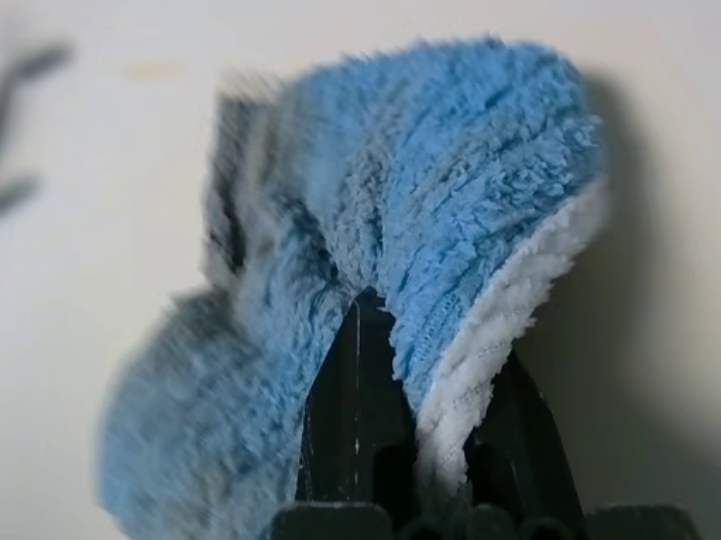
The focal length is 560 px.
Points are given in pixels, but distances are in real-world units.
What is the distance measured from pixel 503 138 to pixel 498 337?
1.60 inches

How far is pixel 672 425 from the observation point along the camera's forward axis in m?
0.117

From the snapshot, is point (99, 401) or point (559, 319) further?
point (99, 401)

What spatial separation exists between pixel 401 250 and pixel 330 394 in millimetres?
32

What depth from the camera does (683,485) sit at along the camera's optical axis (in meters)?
0.113

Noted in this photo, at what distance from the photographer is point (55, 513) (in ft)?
0.792

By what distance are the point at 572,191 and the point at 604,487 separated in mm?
68

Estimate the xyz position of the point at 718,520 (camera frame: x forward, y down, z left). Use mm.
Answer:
(108, 50, -71)

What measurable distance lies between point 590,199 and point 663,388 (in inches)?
1.97

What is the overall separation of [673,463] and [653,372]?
1.9 cm

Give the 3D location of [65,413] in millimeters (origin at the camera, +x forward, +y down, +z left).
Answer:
(260, 67, 137)

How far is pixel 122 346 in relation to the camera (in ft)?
0.803

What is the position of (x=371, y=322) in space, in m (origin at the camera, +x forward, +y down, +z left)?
(0.103, 0.010, -0.002)

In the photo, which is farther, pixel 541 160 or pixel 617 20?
pixel 617 20

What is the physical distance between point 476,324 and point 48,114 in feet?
1.212

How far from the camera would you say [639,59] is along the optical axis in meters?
0.137

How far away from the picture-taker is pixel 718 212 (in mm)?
119

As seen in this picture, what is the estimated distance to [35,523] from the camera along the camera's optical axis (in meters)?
0.246

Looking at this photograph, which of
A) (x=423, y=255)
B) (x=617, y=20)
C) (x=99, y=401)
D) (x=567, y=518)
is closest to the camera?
(x=567, y=518)

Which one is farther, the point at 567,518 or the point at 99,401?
the point at 99,401

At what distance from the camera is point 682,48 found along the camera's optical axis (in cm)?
13.1

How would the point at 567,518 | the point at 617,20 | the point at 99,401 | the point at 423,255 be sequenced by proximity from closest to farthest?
the point at 567,518, the point at 423,255, the point at 617,20, the point at 99,401

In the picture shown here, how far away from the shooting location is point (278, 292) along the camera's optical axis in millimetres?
137
